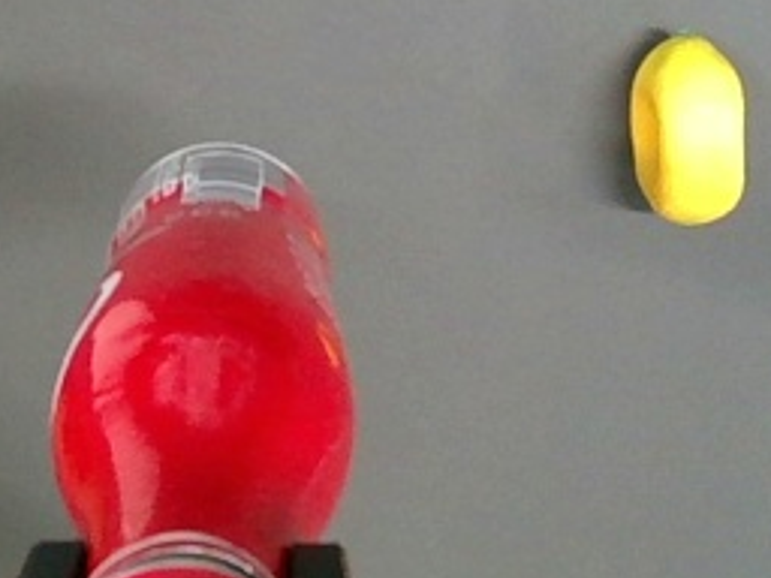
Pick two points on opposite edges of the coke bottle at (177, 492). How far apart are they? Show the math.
Actual size ≈ 4.1 cm
Edge pixels: (64, 492), (338, 492)
Apparent size = 338 − 64 = 274 px
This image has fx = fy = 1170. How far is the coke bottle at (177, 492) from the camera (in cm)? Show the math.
Depth = focal length × actual size / apparent size = 1170 × 4.1 / 274 = 17.5 cm
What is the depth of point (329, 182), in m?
0.56
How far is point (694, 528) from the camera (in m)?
0.64
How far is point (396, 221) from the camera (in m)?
0.57
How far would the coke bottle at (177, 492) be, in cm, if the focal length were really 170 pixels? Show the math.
Depth = focal length × actual size / apparent size = 170 × 4.1 / 274 = 2.5 cm
